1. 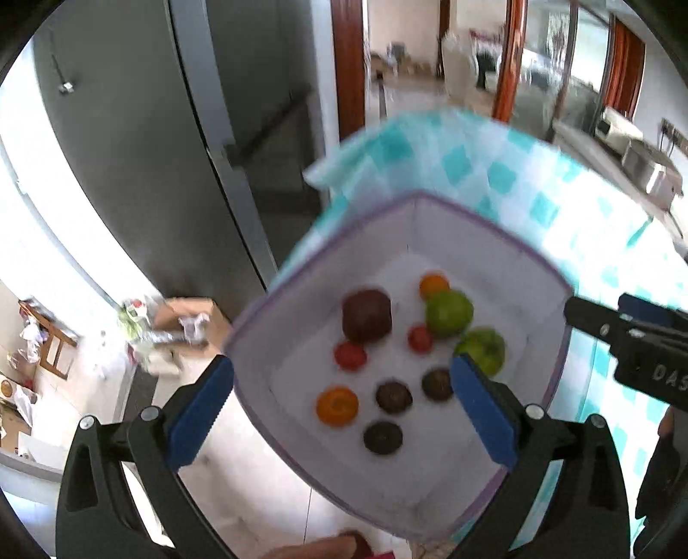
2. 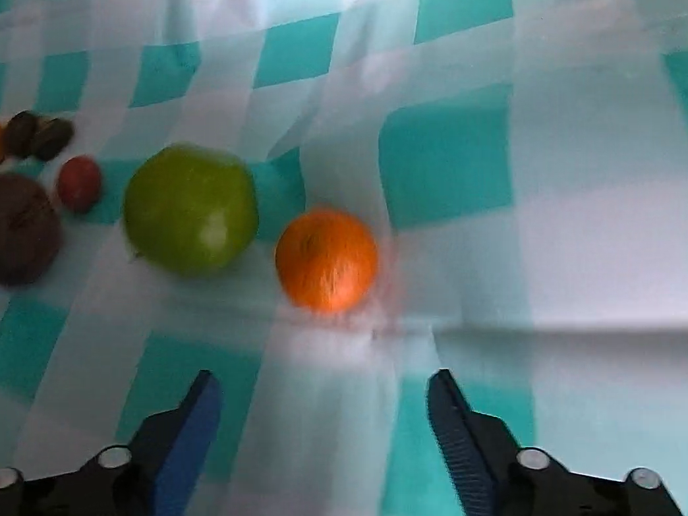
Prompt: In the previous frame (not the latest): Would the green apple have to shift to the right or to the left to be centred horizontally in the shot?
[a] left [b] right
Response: [a]

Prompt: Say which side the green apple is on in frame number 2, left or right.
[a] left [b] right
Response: [a]

